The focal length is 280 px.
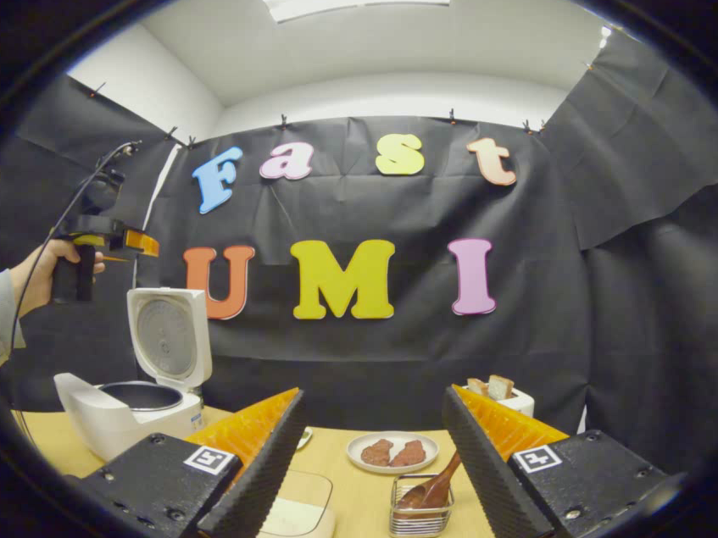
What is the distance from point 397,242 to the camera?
955mm

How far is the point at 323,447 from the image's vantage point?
1.681ft

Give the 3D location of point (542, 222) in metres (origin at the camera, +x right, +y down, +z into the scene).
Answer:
(0.741, -0.230, 0.914)

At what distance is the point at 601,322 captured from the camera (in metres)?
0.664

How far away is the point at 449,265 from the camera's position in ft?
3.062

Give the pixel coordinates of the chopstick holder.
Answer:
(421,517)

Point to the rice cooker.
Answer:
(137, 400)

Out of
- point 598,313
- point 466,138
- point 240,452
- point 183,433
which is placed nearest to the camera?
point 240,452

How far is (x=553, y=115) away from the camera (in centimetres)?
87.7

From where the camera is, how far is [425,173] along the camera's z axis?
3.359ft

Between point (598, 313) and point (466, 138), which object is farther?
point (466, 138)

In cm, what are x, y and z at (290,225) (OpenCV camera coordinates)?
(-26.3, -18.9, 101.1)

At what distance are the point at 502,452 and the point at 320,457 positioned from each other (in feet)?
1.870

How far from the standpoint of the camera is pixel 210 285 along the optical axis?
3.156ft

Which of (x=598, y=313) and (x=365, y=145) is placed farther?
(x=365, y=145)

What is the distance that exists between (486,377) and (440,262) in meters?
0.499

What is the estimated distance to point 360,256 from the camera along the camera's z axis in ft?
3.168

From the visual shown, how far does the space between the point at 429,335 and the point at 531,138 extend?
48.14 inches

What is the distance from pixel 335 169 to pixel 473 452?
1132 mm
